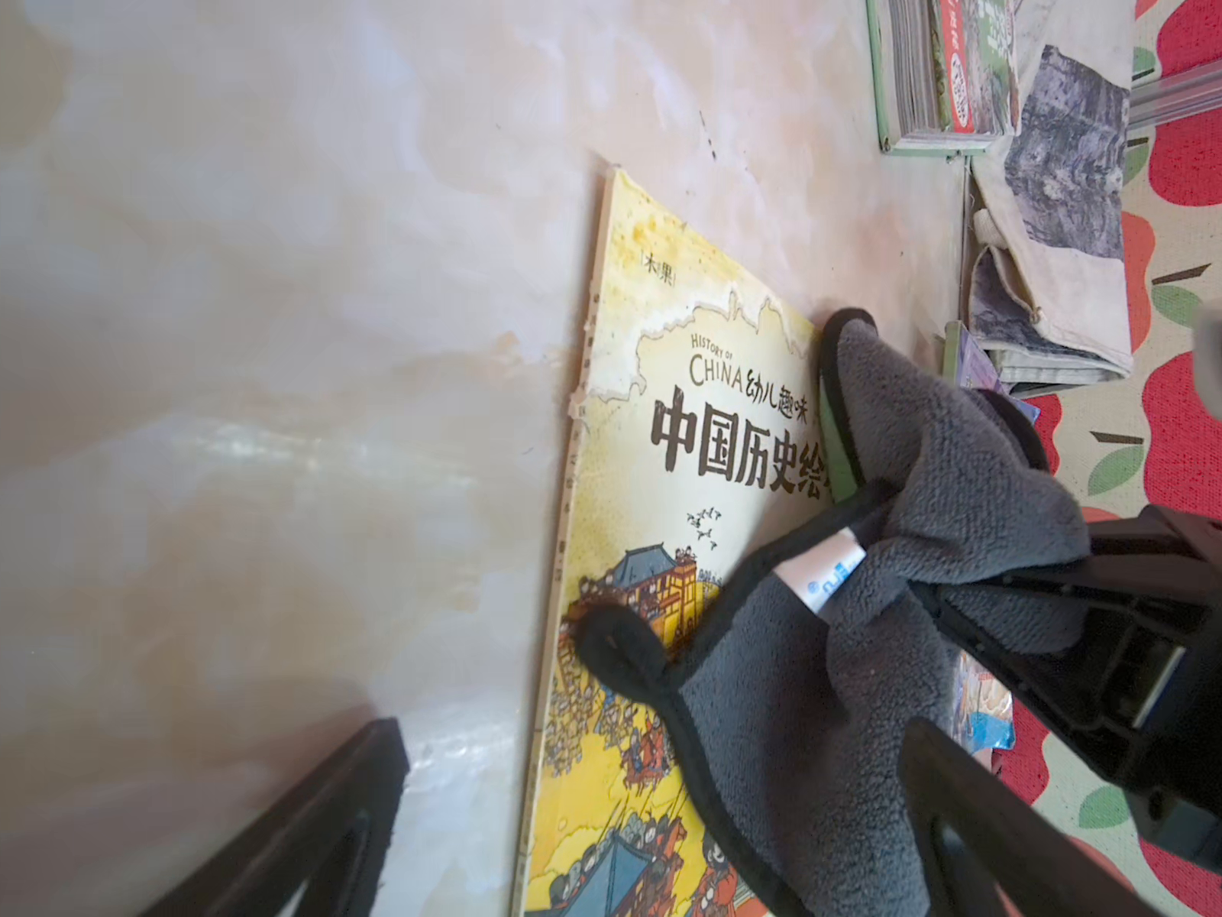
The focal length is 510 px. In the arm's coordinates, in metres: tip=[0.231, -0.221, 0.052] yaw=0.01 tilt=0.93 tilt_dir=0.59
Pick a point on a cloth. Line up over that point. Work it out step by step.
Cloth: at (839, 674)
Where the gripper would land: (524, 674)
Offset right in the image ≈ 0.096 m
Offset up in the image ≈ -0.020 m
Image right, in the arm's axes = (cos(yaw), sin(yaw)) = (cos(0.01), sin(0.01)) = (1.000, 0.010)
Image up, in the arm's axes = (-sin(yaw), cos(yaw)) = (-0.010, 1.000)
Move = offset right · image right + offset up · image up = 0.096 · (1.000, 0.010) + (-0.020) · (-0.010, 1.000) = (0.096, -0.019) m
Target = tip + move = (0.231, -0.221) + (0.096, -0.019) = (0.327, -0.240) m
Length of the move = √(0.096² + (-0.019)²) = 0.098 m
Lined up before moving (within 0.02 m)? 0.098 ≥ 0.02, so no
